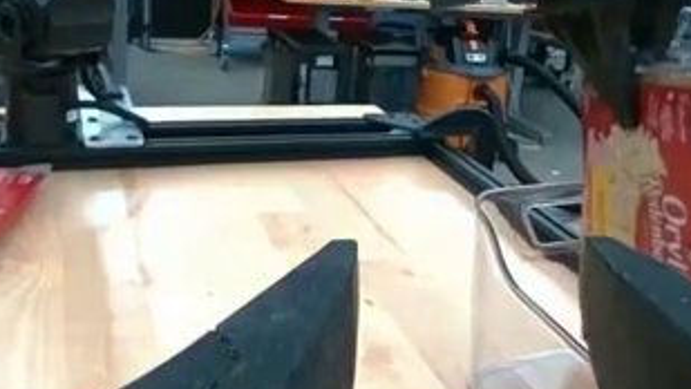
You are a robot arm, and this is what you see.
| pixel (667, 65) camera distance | 32.7 cm |
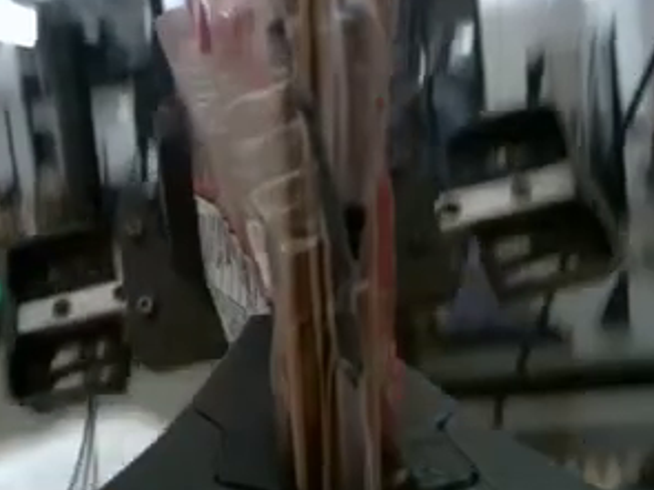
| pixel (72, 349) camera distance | 21.3 cm |
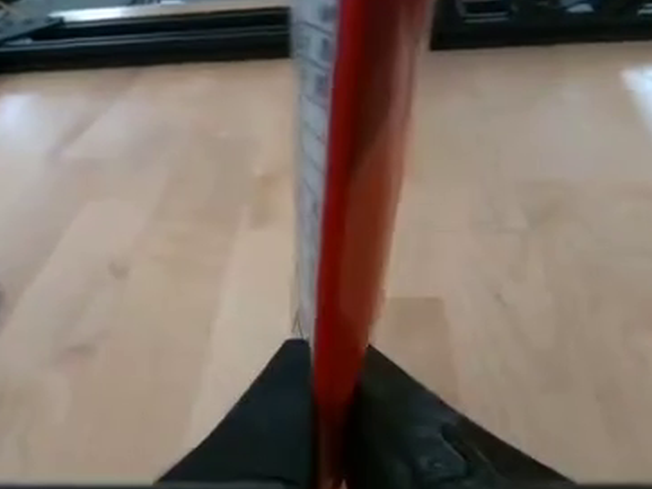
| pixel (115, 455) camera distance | 18.8 cm |
